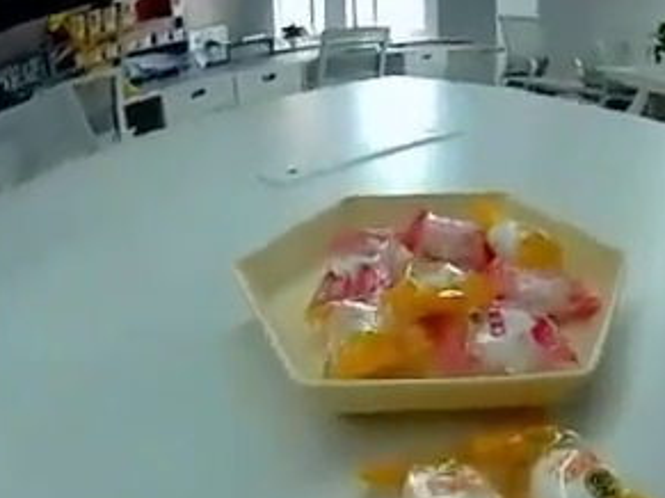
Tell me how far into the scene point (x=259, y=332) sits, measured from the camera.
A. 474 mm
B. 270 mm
B
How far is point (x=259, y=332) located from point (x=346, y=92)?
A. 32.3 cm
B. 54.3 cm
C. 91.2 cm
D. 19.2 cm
C
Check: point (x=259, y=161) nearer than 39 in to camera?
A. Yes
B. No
A
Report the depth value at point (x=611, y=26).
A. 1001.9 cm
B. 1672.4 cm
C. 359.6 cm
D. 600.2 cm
C
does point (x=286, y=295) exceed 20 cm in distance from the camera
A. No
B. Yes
B
